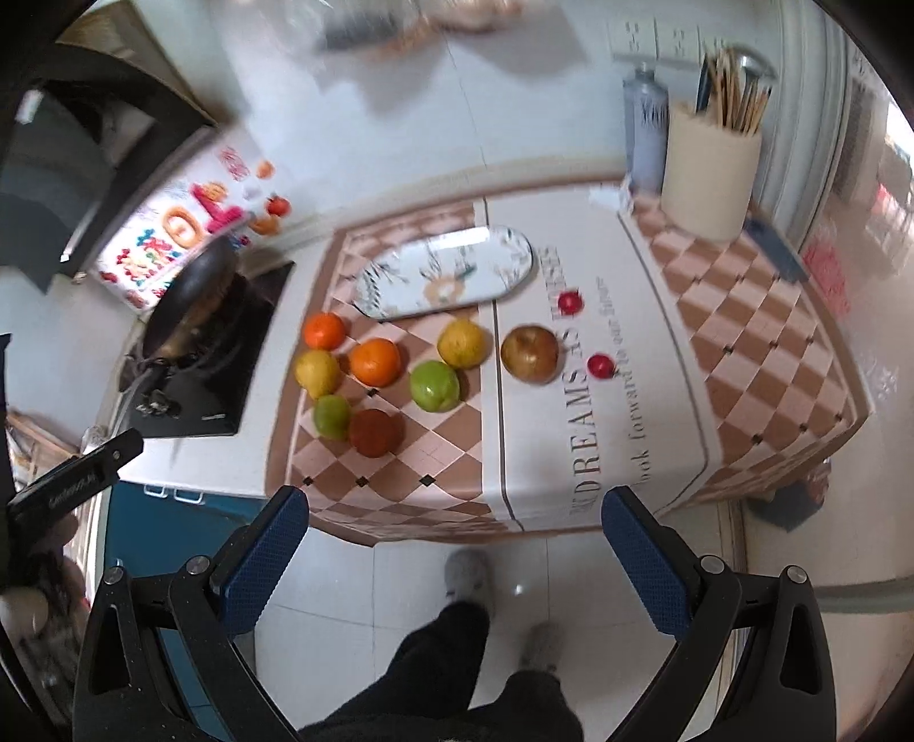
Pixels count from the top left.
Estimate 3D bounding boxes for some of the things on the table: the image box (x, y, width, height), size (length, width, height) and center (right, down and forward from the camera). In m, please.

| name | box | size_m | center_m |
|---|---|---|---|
| brown round fruit | [500, 325, 60, 59] | [0.060, 0.051, 0.053] | [0.079, -0.012, 0.373] |
| small red fruit | [587, 353, 29, 26] | [0.032, 0.022, 0.016] | [0.159, -0.005, 0.365] |
| brown round fruit | [348, 409, 51, 49] | [0.050, 0.045, 0.045] | [-0.087, 0.074, 0.381] |
| green apple | [410, 360, 50, 52] | [0.050, 0.048, 0.046] | [-0.020, 0.023, 0.388] |
| green apple | [313, 394, 38, 46] | [0.042, 0.041, 0.049] | [-0.142, 0.060, 0.404] |
| yellow lemon | [437, 319, 51, 50] | [0.050, 0.048, 0.044] | [0.009, -0.025, 0.410] |
| small red fruit | [557, 289, 27, 27] | [0.031, 0.024, 0.016] | [0.140, -0.084, 0.419] |
| orange fruit | [349, 338, 53, 50] | [0.060, 0.049, 0.048] | [-0.097, -0.004, 0.429] |
| white rectangular plate | [352, 226, 181, 95] | [0.265, 0.148, 0.018] | [-0.023, -0.146, 0.509] |

